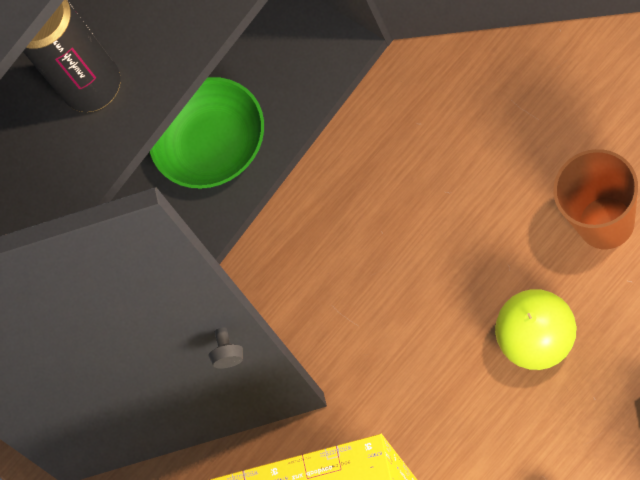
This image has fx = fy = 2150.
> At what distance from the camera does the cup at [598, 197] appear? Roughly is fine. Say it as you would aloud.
One hundred ninety-four centimetres
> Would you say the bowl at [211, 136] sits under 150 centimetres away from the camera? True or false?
False
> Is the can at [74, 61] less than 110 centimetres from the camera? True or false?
False
